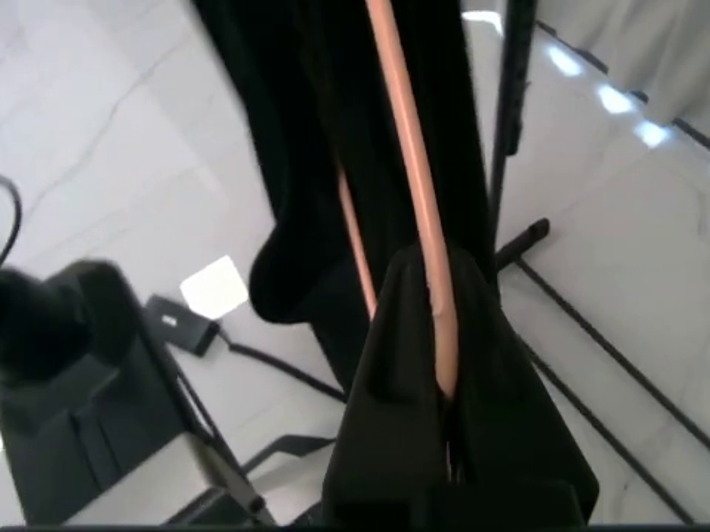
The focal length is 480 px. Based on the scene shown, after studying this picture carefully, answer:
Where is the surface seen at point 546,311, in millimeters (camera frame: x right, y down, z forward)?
(458, 108, 1115)

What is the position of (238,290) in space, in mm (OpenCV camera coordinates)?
(-300, 64, 1284)

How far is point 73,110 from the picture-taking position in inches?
67.36

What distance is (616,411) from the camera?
0.989 meters

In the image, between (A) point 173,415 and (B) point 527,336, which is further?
(B) point 527,336

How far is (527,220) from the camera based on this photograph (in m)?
1.237

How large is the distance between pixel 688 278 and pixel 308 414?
3.107 feet

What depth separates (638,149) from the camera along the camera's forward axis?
49.58 inches

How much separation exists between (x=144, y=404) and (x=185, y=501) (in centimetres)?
9.0

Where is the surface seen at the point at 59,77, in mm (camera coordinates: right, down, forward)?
(-1065, -684, 1804)

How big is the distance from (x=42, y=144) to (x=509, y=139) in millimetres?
1593

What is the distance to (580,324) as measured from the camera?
1.079 meters

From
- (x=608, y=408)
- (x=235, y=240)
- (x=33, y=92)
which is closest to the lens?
(x=608, y=408)

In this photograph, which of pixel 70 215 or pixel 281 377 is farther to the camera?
pixel 70 215

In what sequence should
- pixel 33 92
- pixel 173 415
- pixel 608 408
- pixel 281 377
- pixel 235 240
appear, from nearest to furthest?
pixel 173 415
pixel 608 408
pixel 281 377
pixel 235 240
pixel 33 92

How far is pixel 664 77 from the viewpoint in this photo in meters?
1.181

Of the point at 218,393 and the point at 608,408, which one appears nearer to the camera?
the point at 608,408

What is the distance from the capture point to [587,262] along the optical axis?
1151 mm

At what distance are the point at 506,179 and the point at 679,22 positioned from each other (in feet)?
1.760

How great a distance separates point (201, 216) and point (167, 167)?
0.777 feet

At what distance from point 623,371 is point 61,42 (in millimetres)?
2200

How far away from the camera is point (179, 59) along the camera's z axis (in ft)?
5.652

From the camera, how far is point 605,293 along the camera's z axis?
3.636 feet
